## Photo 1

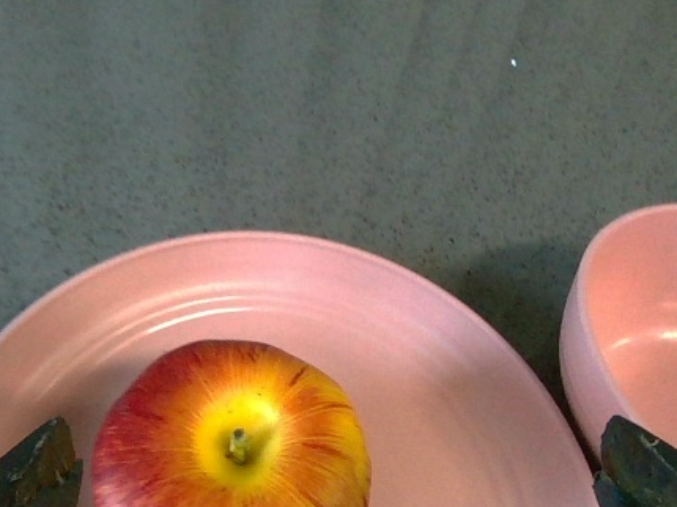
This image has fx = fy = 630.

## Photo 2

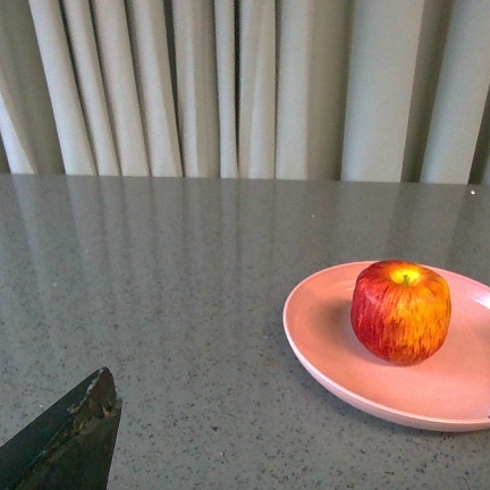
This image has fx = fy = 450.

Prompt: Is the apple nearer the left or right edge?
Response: Right.

